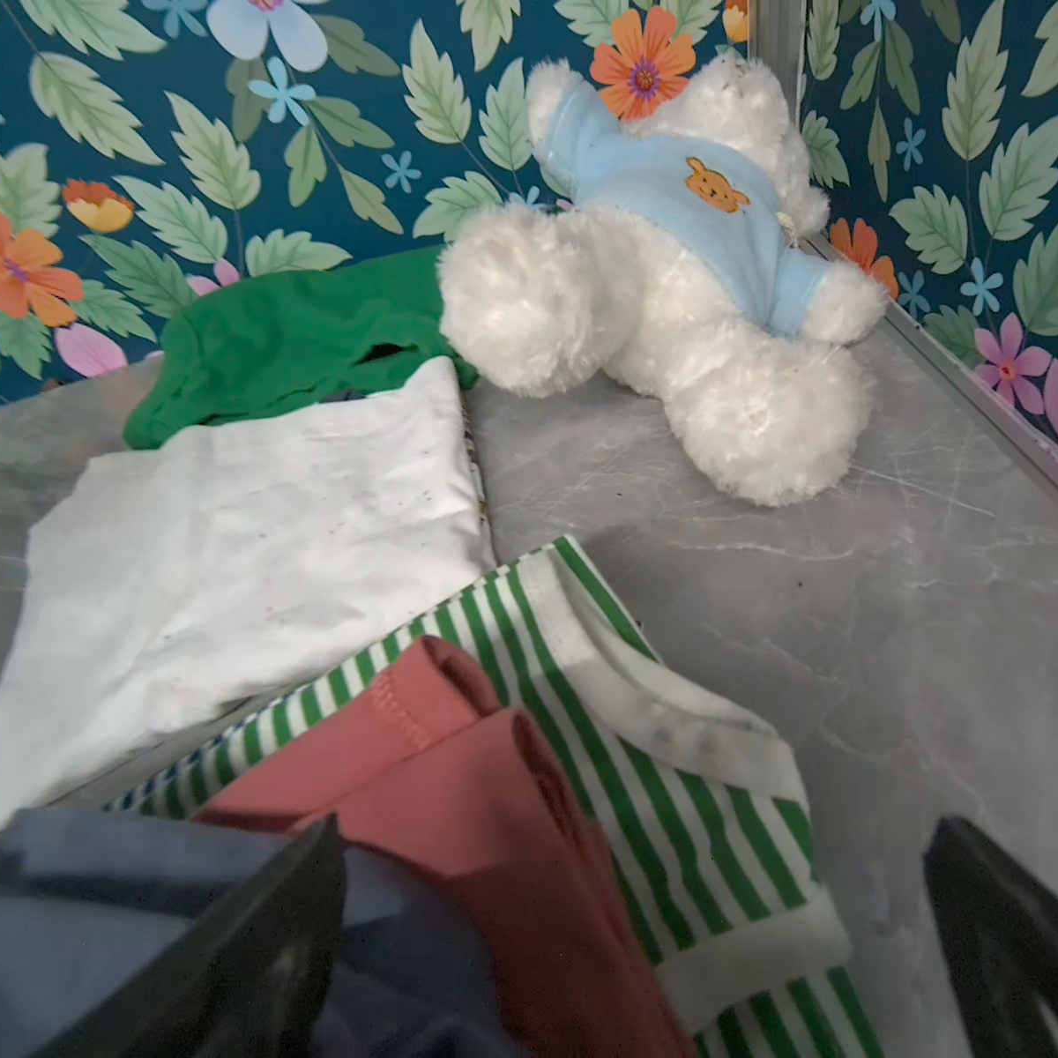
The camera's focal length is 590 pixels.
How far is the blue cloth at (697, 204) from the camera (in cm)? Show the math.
Actual span ~ 15.8 cm
Edges: (557, 110), (817, 286)
Span in the image = sqrt((817 - 557)**2 + (286 - 110)**2) = 314 px
Depth = focal length * actual span / span in the image = 590 * 15.8 / 314 = 29.7 cm
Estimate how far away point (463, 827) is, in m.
0.13
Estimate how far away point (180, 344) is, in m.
0.42
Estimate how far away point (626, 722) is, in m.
0.17
